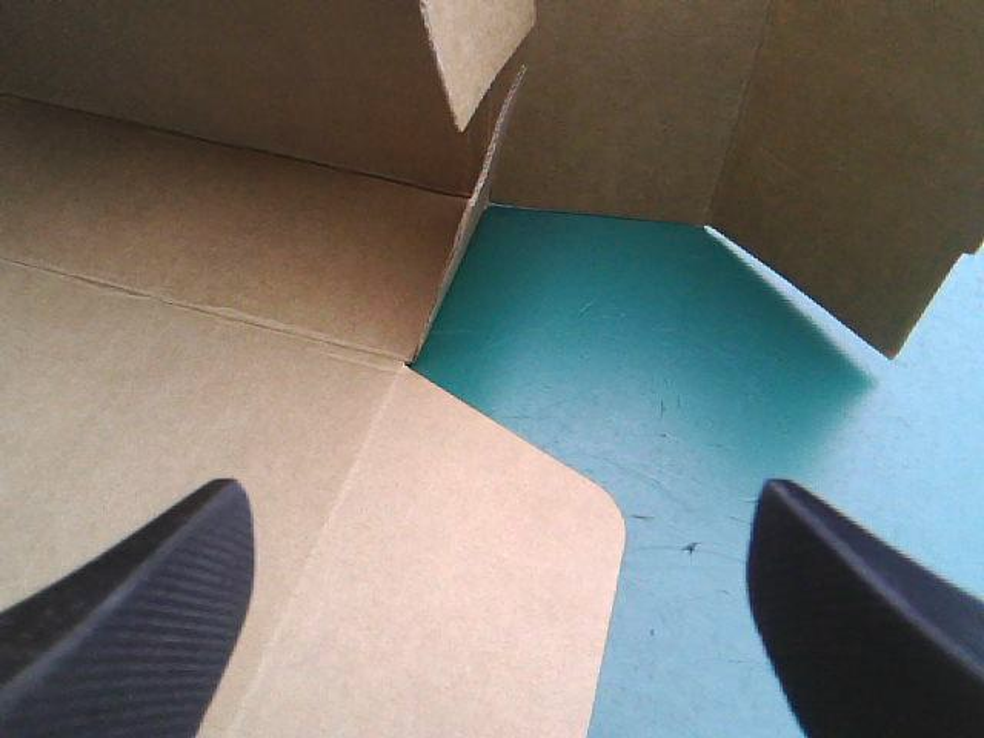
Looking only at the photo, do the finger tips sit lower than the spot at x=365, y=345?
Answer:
yes
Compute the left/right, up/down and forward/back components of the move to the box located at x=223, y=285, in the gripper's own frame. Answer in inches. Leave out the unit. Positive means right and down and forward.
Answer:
(-4.5, 0.8, 8.0)
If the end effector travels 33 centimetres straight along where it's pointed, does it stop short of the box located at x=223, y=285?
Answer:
no
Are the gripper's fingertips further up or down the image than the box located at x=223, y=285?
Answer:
down
